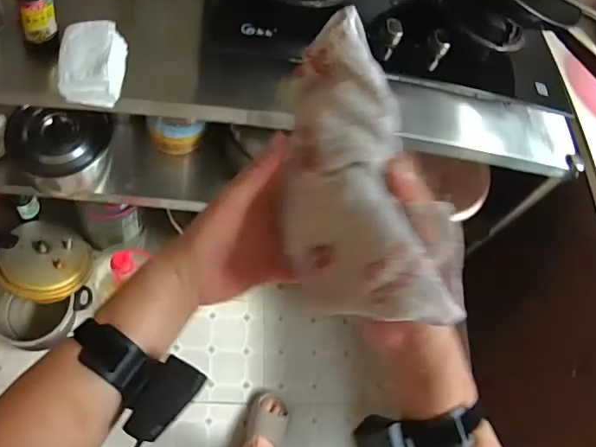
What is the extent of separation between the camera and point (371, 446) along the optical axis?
39.0 cm

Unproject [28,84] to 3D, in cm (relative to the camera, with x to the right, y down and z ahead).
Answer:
(-49.3, -26.3, 87.2)

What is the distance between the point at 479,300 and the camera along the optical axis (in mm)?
1338

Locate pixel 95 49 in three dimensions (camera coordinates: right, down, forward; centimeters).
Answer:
(-31.2, -27.6, 75.9)

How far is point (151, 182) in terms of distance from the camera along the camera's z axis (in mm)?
1219

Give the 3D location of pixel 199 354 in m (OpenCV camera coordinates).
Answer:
(-0.262, 0.354, 1.389)

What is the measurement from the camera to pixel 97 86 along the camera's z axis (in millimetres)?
761

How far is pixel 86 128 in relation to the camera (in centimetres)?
98.7

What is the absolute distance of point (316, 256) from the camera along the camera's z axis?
398 millimetres

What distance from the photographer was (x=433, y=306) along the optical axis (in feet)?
1.105

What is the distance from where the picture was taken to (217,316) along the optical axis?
149.4 cm

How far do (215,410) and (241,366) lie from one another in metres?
0.146

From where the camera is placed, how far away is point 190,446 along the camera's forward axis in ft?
4.427

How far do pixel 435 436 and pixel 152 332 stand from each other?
0.234 metres
